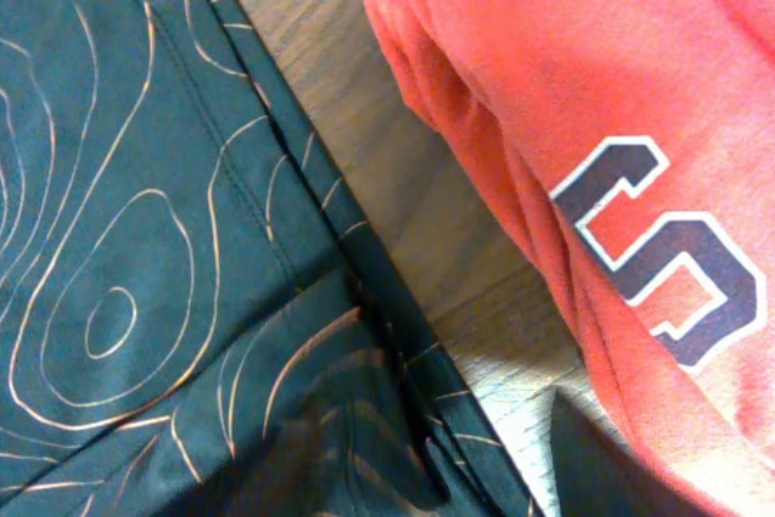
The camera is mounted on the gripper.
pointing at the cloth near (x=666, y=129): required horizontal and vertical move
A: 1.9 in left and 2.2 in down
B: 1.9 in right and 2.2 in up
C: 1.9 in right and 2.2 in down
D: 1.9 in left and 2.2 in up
B: 1.9 in right and 2.2 in up
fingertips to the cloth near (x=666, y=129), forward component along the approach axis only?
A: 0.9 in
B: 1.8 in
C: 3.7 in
A: 0.9 in
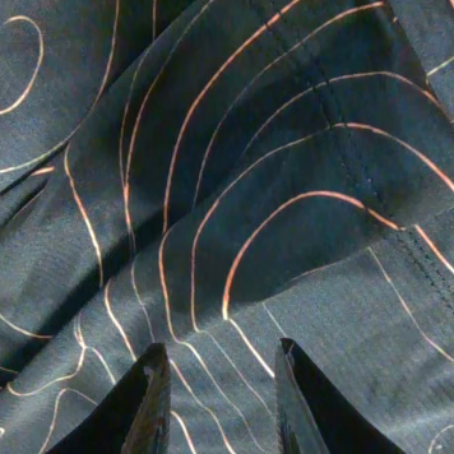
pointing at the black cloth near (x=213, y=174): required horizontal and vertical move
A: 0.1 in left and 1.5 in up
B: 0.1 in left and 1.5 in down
A: 0.1 in left and 1.5 in up
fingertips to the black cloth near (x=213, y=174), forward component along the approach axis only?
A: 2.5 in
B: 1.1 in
B: 1.1 in
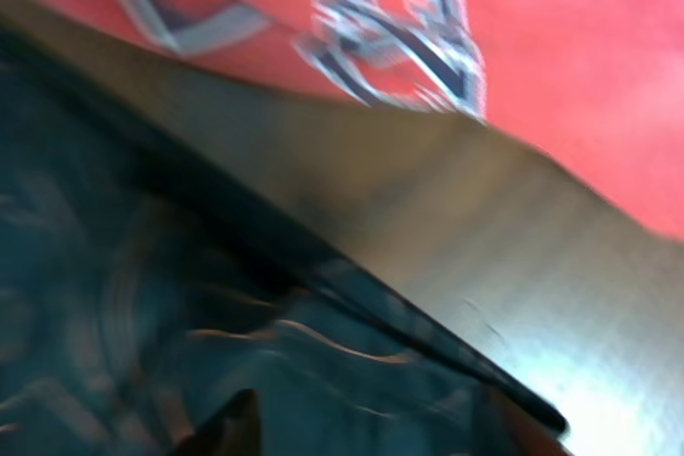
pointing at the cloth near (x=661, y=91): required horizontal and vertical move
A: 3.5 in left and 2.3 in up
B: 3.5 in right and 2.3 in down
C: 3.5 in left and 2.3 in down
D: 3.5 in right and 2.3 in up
D: 3.5 in right and 2.3 in up
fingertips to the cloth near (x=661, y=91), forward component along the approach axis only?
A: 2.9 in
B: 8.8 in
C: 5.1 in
A: 2.9 in
